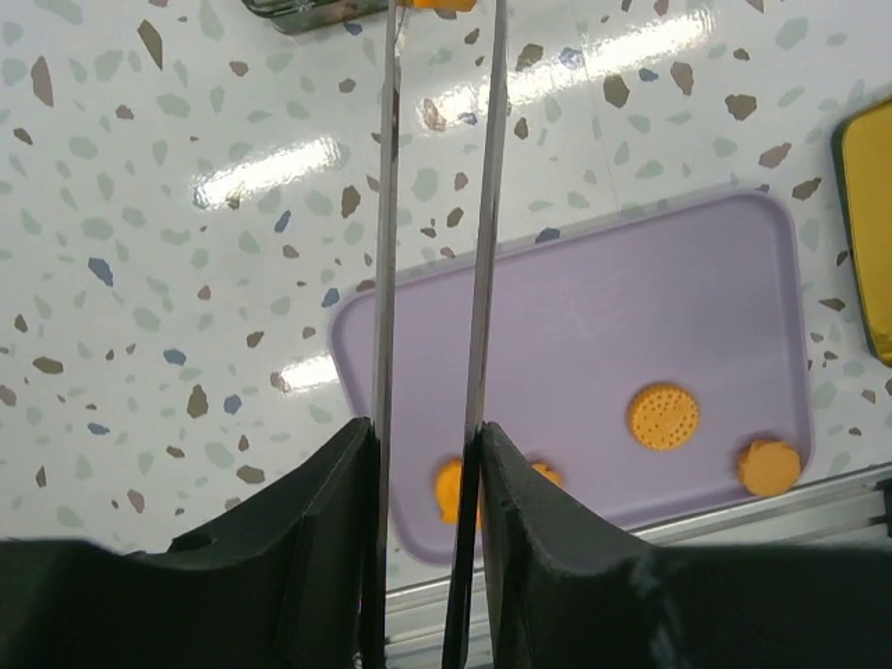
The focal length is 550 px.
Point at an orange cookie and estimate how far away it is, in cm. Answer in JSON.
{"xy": [770, 467], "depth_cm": 38.0}
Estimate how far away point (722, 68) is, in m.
0.323
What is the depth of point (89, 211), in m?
0.352
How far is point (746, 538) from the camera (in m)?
0.415
